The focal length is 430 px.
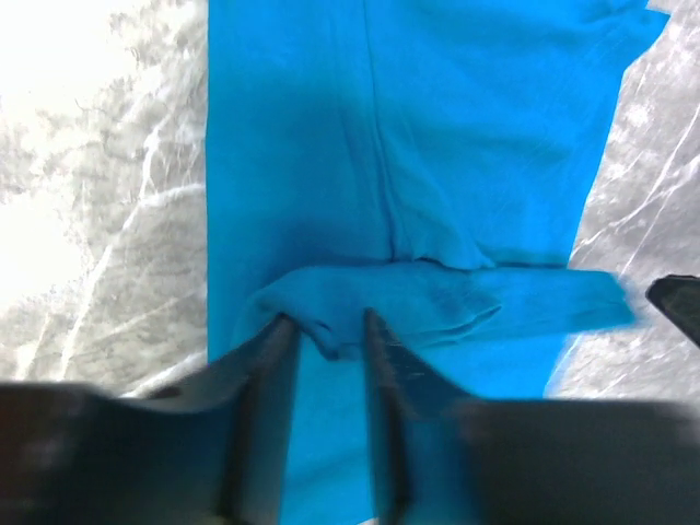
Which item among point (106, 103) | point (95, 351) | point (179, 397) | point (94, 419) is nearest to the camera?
point (94, 419)

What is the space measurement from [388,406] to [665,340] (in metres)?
0.392

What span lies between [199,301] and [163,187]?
51 millimetres

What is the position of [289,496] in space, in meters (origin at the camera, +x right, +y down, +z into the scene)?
(-0.031, 0.121, 0.223)

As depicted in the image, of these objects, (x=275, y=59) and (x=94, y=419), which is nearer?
(x=94, y=419)

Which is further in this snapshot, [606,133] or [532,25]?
[606,133]

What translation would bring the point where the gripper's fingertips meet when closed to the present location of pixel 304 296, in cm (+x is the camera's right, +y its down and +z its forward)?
(-1.1, -0.5, 1.7)

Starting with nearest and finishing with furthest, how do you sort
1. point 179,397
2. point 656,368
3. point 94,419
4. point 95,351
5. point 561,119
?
point 94,419, point 179,397, point 95,351, point 561,119, point 656,368

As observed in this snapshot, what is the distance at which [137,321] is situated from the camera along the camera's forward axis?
0.179 meters

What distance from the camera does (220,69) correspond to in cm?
15.5

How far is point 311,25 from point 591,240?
0.724 feet

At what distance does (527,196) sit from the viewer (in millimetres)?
233

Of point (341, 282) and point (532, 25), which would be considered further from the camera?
point (532, 25)

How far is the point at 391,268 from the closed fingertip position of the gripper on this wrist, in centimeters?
5.3

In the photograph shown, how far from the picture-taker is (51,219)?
154mm

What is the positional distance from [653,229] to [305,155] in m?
0.266

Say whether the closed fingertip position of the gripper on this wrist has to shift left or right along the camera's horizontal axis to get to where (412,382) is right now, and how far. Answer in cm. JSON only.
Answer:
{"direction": "right", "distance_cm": 1.8}

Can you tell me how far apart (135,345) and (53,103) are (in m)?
0.097

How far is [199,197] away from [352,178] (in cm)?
6.4

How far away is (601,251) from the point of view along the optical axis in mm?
285

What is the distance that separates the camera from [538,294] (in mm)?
225

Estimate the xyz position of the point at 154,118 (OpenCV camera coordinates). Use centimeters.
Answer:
(-7.2, -5.4, 15.7)

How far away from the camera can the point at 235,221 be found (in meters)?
0.176

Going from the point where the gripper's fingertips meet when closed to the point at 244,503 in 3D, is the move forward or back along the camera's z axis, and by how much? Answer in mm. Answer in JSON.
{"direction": "back", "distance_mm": 75}

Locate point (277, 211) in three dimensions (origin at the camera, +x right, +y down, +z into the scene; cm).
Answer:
(-3.0, -2.2, 17.8)

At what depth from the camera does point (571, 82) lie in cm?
21.8

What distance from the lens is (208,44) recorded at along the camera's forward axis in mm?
152
